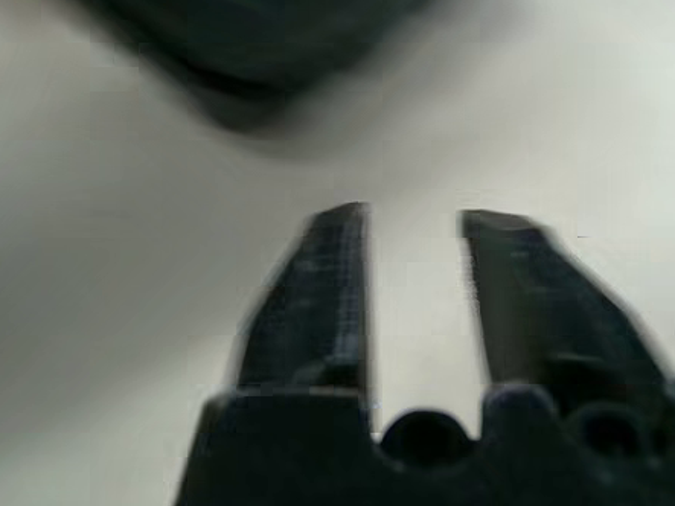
Input: what depth is point (x=342, y=252) at
1. 16.1 inches 2. 3.3 inches 3. 9.5 inches 4. 5.6 inches
Output: 2
Input: Please identify which of point (x=343, y=214) and point (x=520, y=380) is nearest the camera.
1. point (x=520, y=380) 2. point (x=343, y=214)
Output: 1
Input: Tell me the distance from the viewpoint to point (x=639, y=485).
1. 3.1 inches 2. 0.9 inches 3. 1.3 inches 4. 2.0 inches
Output: 4
Input: Camera-to-point (x=159, y=81) range?
1. 1.7 inches 2. 7.8 inches 3. 3.6 inches
Output: 2
